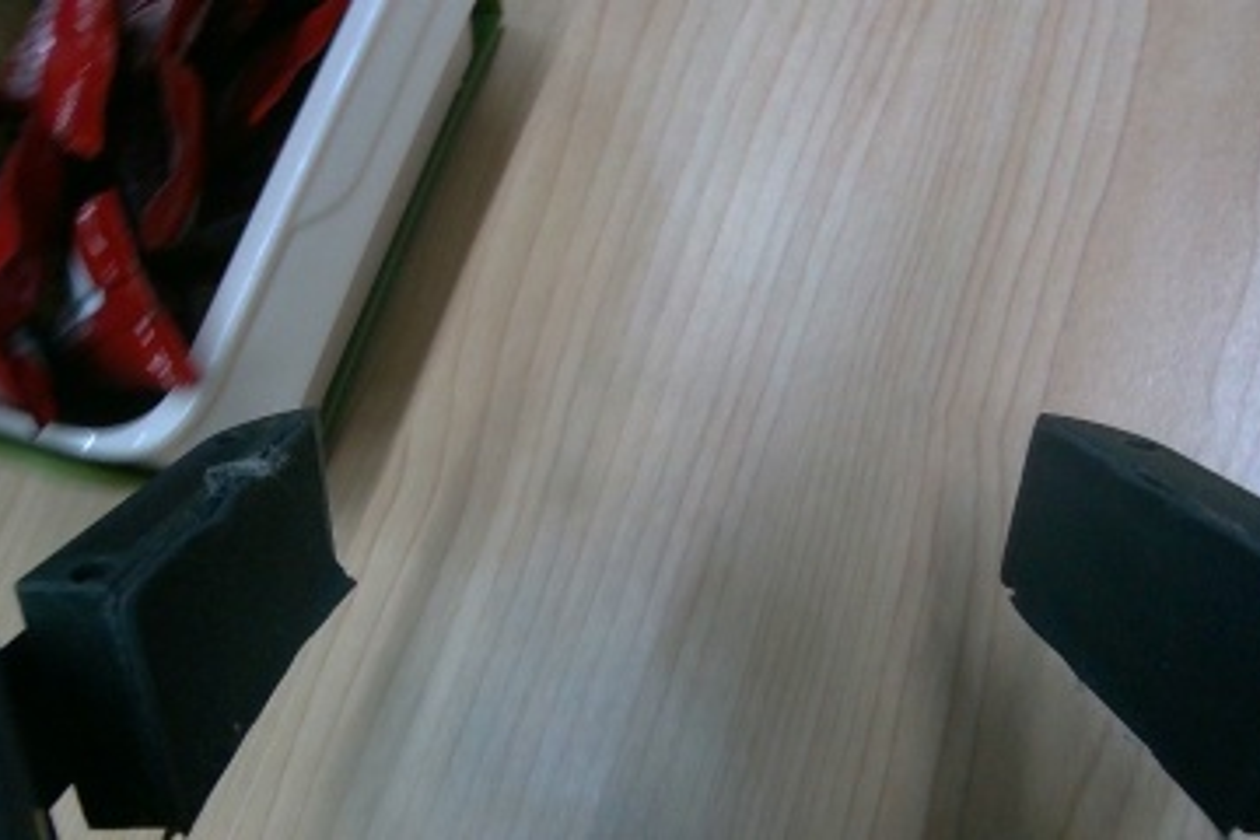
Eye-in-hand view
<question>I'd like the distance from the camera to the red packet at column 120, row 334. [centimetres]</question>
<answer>11.5 centimeters.</answer>
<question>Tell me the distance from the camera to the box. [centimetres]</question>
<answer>13.9 centimeters.</answer>
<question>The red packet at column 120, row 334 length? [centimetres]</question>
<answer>2.6 centimeters.</answer>
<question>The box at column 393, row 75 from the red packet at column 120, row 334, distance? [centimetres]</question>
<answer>6.6 centimeters.</answer>
